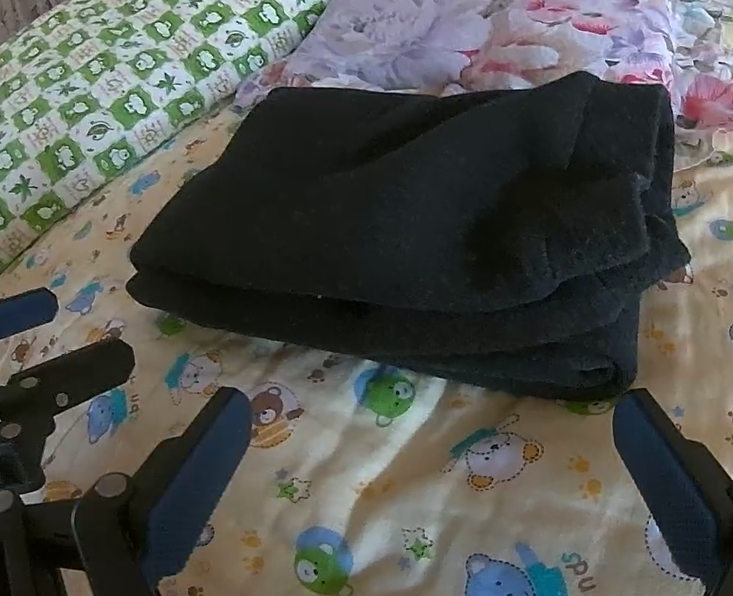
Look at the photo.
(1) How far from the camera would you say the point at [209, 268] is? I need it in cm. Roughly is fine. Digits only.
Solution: 19
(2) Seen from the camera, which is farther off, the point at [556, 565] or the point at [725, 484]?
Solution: point at [556, 565]
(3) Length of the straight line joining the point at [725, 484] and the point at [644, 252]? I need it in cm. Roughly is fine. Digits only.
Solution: 7
